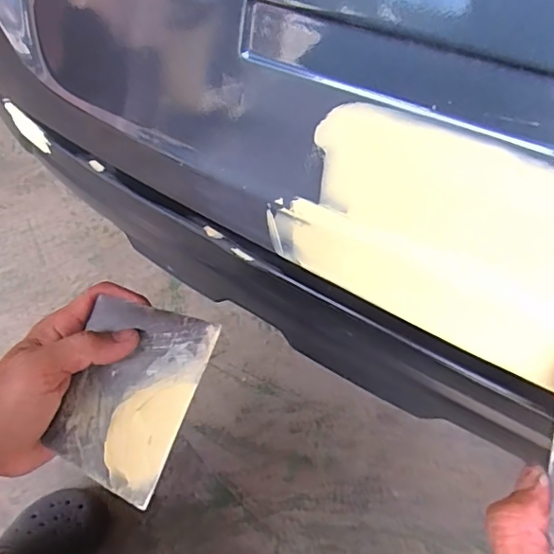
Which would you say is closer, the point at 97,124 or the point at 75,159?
the point at 97,124

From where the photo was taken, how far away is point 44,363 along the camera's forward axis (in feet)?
1.038

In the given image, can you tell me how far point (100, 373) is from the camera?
1.163 feet

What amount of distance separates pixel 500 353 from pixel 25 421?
277 millimetres

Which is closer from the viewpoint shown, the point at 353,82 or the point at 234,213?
the point at 353,82

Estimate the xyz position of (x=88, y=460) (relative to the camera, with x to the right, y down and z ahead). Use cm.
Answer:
(-12.1, 11.7, 34.7)

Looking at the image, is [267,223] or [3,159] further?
[3,159]

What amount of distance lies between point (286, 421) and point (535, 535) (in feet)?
2.208

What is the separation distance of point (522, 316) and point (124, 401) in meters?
0.243

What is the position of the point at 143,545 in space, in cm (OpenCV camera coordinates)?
(-19.1, 37.7, 78.3)

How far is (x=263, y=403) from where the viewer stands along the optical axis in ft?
3.075

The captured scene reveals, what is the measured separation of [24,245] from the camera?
1123 millimetres

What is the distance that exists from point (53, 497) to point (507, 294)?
28.31 inches

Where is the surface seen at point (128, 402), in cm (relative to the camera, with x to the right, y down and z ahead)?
(-9.7, 8.1, 35.2)

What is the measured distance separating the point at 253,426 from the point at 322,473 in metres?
0.130

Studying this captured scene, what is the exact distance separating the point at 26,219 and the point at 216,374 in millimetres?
588

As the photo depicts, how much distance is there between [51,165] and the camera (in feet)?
1.944

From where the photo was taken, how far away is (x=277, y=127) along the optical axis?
32.7cm

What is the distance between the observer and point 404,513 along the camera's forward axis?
0.831 metres

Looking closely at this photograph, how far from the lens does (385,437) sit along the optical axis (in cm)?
90.1

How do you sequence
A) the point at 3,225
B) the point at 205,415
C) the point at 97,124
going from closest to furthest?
1. the point at 97,124
2. the point at 205,415
3. the point at 3,225

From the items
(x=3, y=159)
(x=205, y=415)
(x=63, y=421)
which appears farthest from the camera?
(x=3, y=159)

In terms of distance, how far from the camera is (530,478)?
27.8 centimetres
